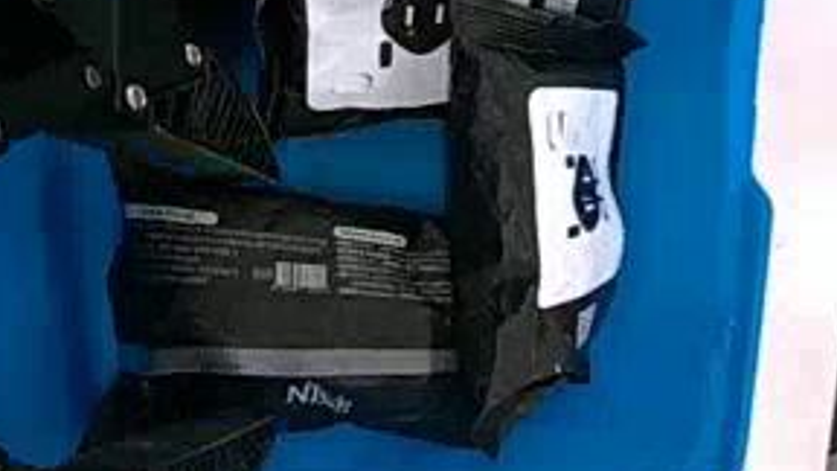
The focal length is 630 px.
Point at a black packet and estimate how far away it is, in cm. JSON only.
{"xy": [539, 88], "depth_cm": 18.1}
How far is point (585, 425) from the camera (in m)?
0.26
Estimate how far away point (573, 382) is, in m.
0.27
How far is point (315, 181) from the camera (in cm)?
21.0
